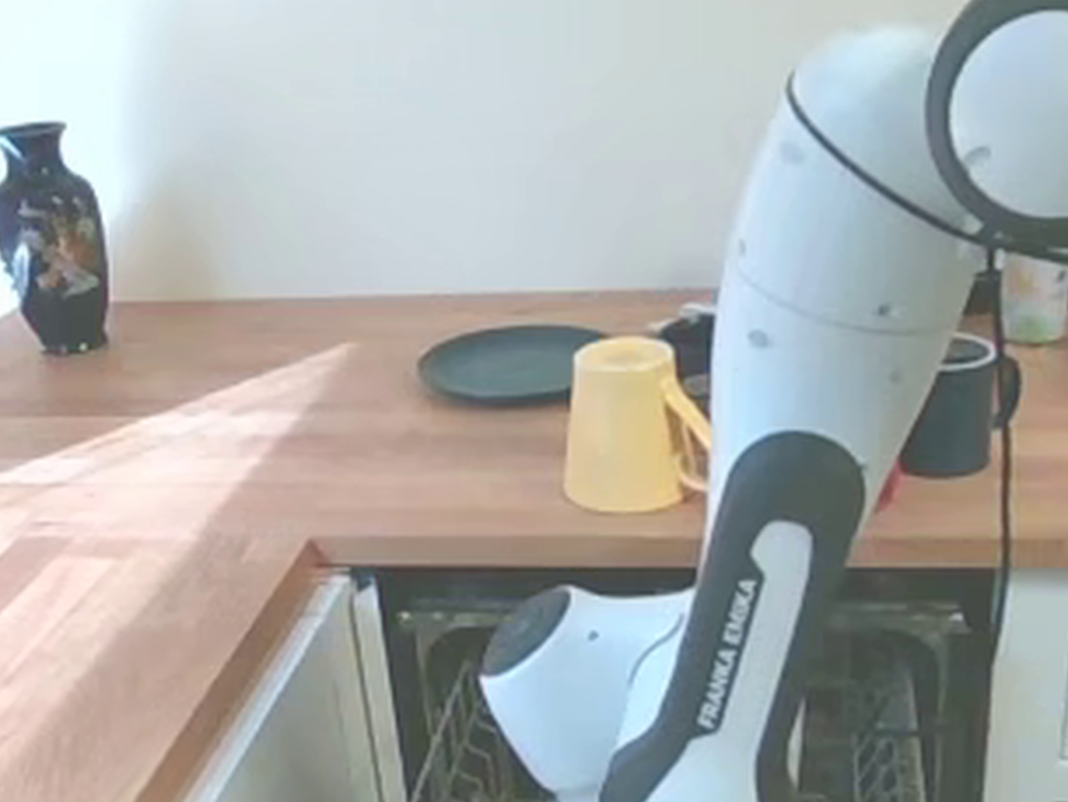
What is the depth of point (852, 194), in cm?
58.6
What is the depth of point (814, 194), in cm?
59.7
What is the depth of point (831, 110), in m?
0.587
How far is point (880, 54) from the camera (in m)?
0.580
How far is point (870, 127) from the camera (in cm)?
57.7
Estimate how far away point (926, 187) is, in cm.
58.0
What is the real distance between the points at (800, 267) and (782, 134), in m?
0.062
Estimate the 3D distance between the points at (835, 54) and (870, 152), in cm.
5.0
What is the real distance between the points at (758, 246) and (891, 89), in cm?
9.2
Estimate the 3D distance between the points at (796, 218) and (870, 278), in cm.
4.1
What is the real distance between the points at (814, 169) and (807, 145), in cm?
1.2
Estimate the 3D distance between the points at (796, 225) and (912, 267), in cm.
5.3
